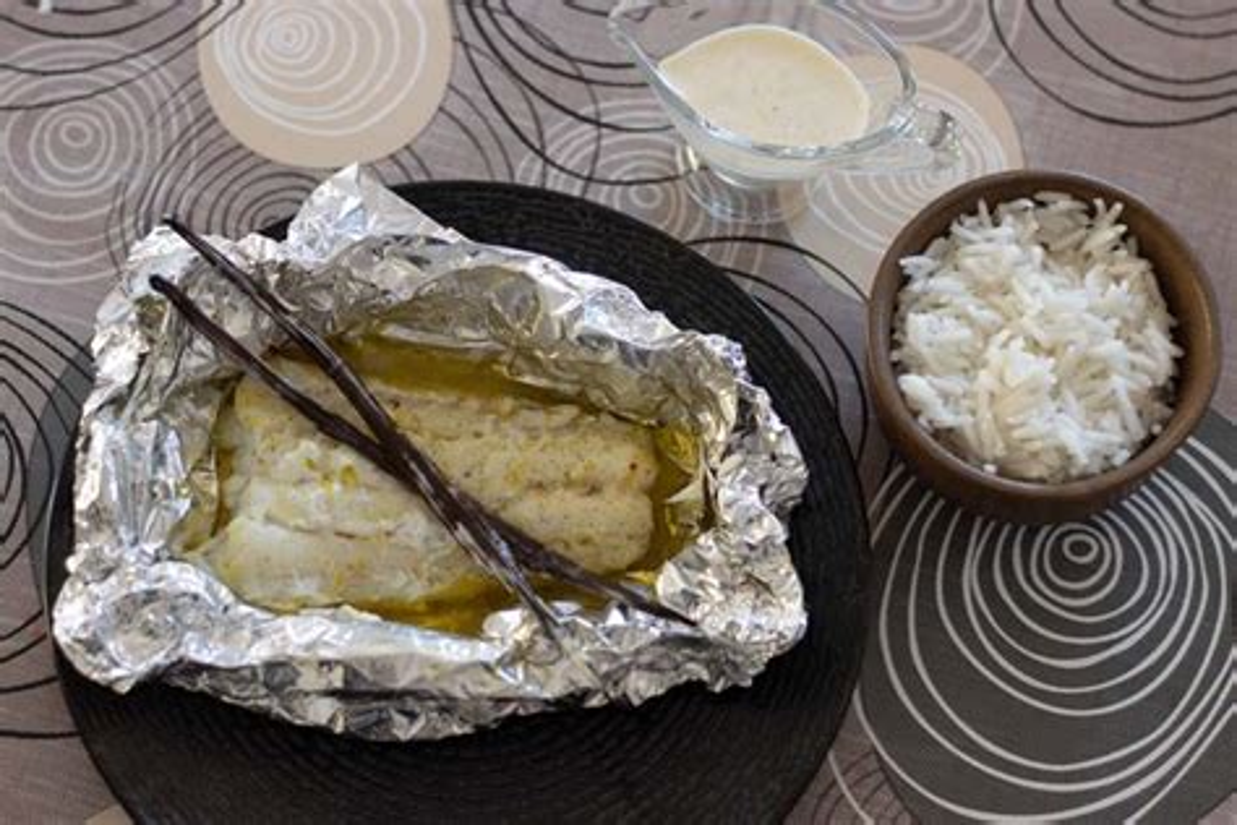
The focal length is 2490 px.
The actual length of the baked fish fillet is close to 0.15 m.
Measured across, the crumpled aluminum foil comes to 0.24 m.
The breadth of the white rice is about 0.10 m.
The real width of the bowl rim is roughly 0.12 m.
